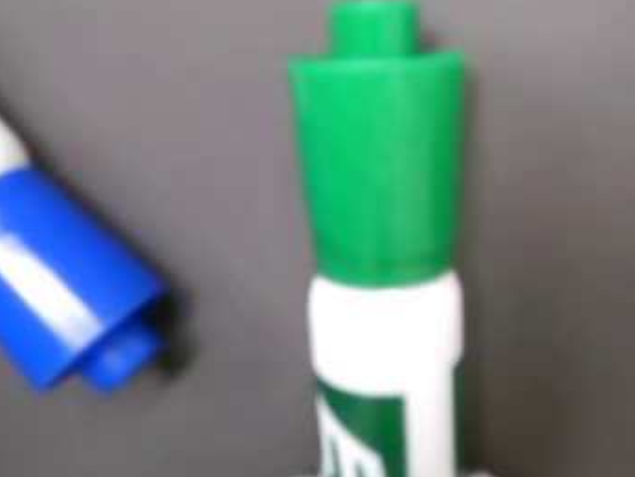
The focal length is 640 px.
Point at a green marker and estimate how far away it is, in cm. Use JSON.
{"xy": [378, 101], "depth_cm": 6.3}
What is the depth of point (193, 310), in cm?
9.6
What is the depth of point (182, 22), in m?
0.085
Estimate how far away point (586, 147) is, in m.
0.076
